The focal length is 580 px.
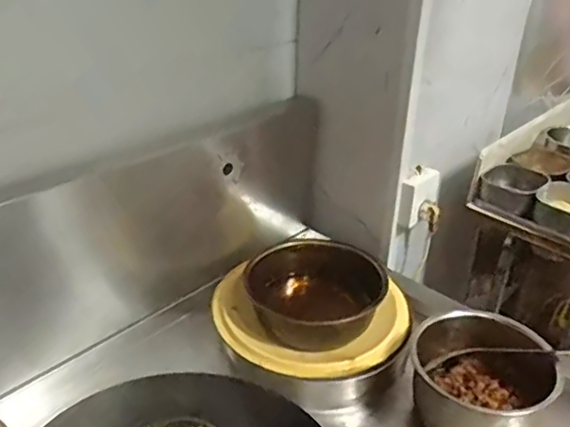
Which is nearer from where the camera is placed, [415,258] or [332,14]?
[332,14]

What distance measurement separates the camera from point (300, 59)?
1077 millimetres

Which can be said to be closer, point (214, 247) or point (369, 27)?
point (369, 27)

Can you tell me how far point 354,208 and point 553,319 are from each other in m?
0.464

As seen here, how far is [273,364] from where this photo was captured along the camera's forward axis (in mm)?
849

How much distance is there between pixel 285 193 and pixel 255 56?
28.6 cm

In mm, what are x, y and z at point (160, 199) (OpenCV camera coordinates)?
(-246, -27, 1157)

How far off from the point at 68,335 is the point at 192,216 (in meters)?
0.324

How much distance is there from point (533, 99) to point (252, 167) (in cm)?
73.5

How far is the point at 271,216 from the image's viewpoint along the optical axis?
1235 mm

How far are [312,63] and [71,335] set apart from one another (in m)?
0.641

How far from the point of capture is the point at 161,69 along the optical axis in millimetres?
1096

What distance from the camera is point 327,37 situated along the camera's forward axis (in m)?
1.010

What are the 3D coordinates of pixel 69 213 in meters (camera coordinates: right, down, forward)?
(-0.406, 0.001, 1.100)

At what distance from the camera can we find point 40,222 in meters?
1.070

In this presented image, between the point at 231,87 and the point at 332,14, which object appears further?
the point at 231,87

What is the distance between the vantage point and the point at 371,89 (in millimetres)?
1006

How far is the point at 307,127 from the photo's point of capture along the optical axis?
1.134m

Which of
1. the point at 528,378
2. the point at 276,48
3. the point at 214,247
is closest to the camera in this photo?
the point at 528,378

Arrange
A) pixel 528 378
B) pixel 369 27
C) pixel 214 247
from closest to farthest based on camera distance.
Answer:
1. pixel 528 378
2. pixel 369 27
3. pixel 214 247

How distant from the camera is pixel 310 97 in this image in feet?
3.613

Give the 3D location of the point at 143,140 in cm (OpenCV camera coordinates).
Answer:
(-27.3, -14.2, 113.3)

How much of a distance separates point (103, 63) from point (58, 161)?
0.200 m
